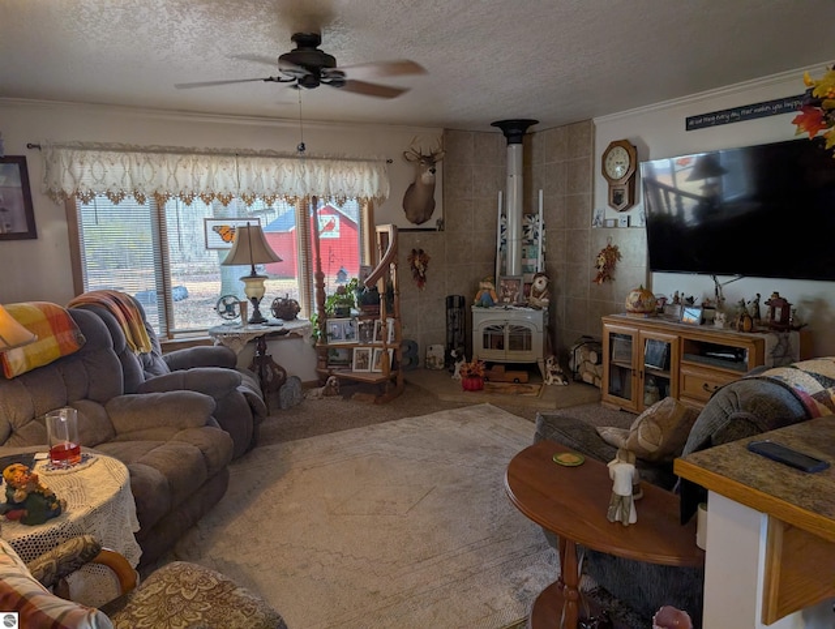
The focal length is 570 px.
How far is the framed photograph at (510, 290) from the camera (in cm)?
543.4
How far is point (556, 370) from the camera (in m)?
5.035
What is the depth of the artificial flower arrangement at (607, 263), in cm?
500.6
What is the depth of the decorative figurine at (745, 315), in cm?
366.6
